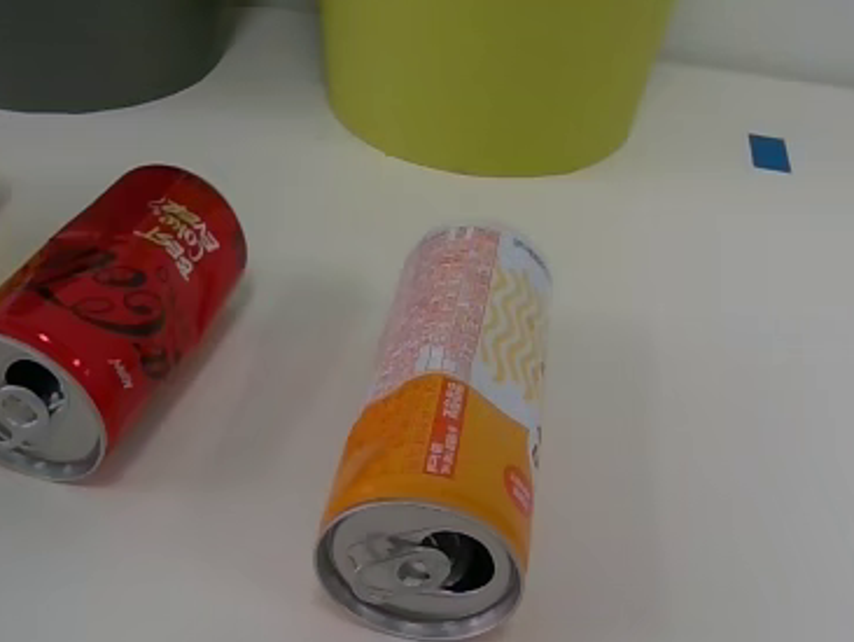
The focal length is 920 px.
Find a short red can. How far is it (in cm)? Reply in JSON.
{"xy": [54, 370], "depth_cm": 24.1}
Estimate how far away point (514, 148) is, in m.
0.415
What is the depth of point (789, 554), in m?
0.275
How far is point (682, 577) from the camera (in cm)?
26.6
